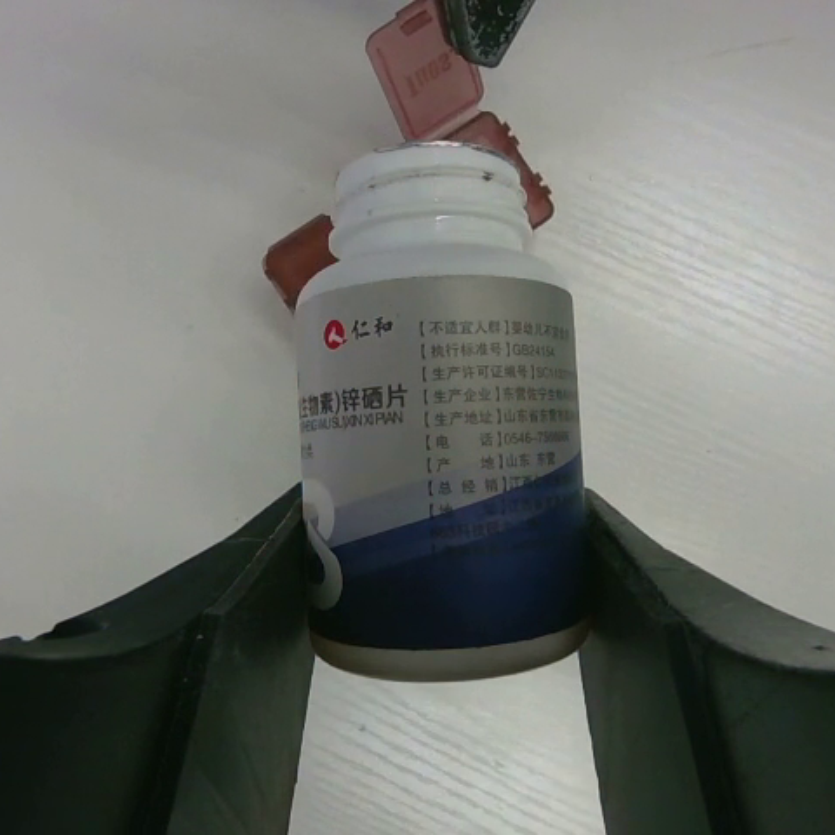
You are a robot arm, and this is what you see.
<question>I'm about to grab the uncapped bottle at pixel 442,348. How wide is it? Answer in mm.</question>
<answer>approximately 46 mm</answer>
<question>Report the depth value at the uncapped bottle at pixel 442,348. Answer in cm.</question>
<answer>approximately 10.0 cm</answer>
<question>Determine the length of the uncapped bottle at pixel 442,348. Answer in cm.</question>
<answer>approximately 8.4 cm</answer>
